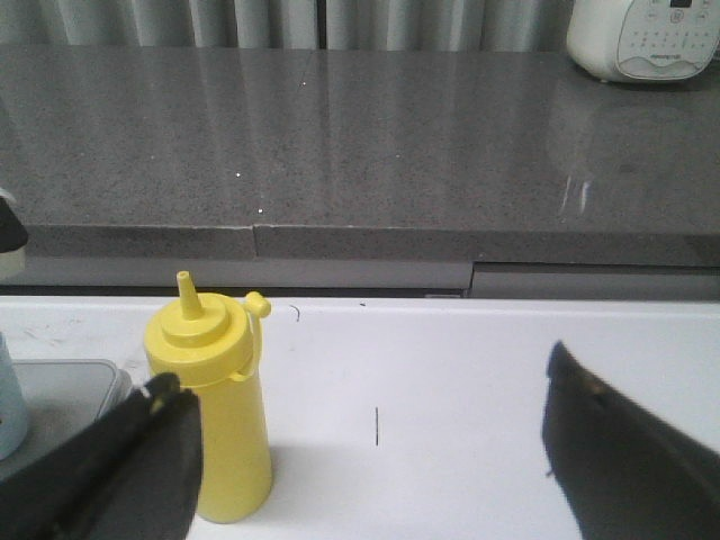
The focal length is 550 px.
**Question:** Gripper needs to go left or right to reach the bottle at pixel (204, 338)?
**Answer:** left

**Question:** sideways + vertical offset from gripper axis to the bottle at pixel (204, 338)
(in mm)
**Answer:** left 88 millimetres, then down 78 millimetres

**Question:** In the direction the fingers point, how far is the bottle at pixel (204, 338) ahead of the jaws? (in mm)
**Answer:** 172 millimetres

